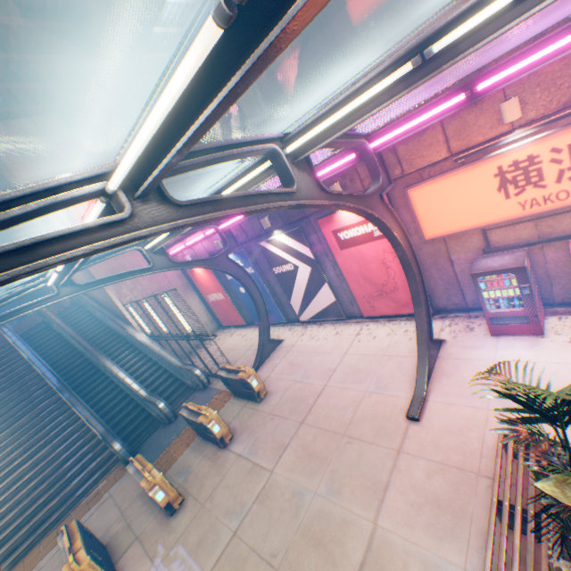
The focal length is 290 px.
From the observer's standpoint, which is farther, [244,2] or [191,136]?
[191,136]

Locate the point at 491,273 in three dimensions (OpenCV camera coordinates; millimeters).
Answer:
(5048, -296, 7008)

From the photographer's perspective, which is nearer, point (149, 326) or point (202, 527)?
point (202, 527)

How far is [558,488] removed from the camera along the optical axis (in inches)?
116

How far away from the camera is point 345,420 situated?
782 cm

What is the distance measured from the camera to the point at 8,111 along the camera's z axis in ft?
44.4

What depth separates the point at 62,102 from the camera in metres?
14.4

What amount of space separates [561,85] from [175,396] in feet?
53.9

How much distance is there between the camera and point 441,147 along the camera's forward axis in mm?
7051

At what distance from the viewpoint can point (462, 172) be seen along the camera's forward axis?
6.87m

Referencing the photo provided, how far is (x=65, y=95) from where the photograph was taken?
1388cm

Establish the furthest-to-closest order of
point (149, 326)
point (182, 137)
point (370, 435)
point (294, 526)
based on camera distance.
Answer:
point (149, 326)
point (370, 435)
point (294, 526)
point (182, 137)

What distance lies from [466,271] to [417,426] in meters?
4.62

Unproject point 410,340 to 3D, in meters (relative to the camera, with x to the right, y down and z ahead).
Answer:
(4.10, 1.79, 9.33)

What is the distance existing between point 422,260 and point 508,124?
3923mm

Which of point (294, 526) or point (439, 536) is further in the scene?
point (294, 526)

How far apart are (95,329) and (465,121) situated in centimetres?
1998

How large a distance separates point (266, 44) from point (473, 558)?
6858mm

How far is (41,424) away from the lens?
41.0ft

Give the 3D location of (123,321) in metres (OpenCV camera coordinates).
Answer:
(-9.31, 2.08, 16.42)

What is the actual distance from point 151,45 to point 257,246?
1208 cm

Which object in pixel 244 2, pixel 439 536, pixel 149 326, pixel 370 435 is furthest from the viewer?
pixel 149 326

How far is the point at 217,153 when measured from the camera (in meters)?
3.94
